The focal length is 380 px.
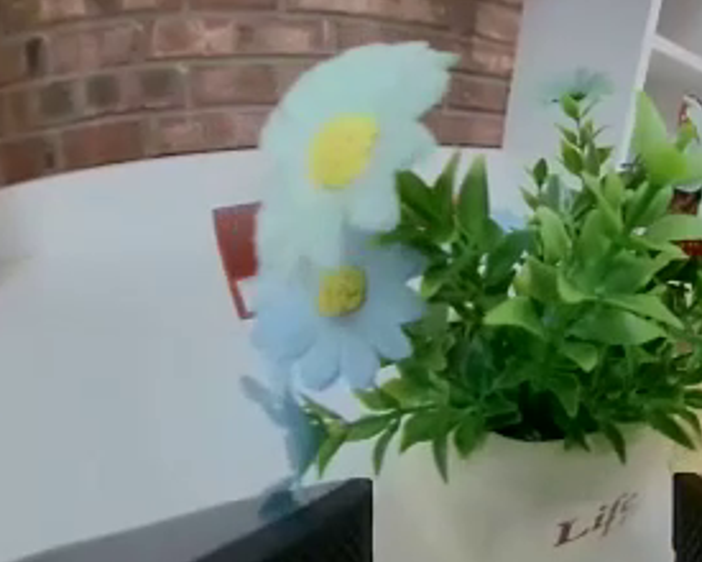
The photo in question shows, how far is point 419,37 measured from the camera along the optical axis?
52.7 centimetres

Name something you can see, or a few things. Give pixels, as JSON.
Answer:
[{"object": "cream flower pot", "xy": [516, 542]}]

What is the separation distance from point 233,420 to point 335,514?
17.3 centimetres

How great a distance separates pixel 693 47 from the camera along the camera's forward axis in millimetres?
392

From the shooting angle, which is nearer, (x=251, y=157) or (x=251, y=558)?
(x=251, y=558)

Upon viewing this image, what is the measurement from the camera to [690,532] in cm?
5.0

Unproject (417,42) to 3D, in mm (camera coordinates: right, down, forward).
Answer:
(73, -355, 531)

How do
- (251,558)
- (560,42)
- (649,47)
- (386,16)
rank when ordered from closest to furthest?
(251,558), (649,47), (560,42), (386,16)

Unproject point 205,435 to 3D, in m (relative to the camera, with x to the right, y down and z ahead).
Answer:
(-0.085, 0.083, 0.222)

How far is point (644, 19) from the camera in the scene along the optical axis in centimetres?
26.4

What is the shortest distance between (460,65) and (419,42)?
77 mm

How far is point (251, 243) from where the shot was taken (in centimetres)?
35.7

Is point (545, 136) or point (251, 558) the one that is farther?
point (545, 136)

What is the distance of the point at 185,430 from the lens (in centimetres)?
22.7

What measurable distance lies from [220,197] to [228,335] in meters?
0.222

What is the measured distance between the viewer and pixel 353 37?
0.514 meters

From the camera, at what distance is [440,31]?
52.8cm

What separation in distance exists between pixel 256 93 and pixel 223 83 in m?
0.045
